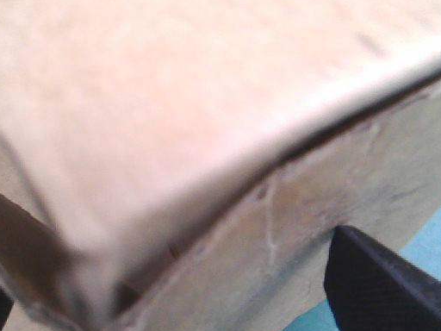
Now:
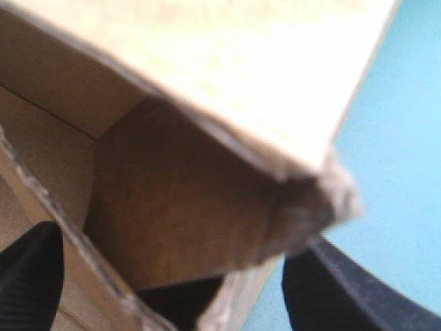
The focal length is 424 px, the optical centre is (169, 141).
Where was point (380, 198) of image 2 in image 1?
out of view
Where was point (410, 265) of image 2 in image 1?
out of view
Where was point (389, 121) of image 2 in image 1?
out of view
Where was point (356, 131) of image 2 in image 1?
out of view
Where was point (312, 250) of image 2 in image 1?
on the gripper
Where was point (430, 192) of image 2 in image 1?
out of view
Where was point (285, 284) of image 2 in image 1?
on the gripper
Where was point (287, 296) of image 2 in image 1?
on the gripper
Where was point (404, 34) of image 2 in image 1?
out of view
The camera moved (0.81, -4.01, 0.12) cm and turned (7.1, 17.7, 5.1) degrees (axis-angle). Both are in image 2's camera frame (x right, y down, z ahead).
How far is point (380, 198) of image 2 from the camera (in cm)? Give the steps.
Match in image 1: out of view, so can't triangulate
Estimated depth: about 29.2 cm
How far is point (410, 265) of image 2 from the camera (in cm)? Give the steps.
Match in image 1: out of view, so can't triangulate
Estimated depth: about 26.7 cm
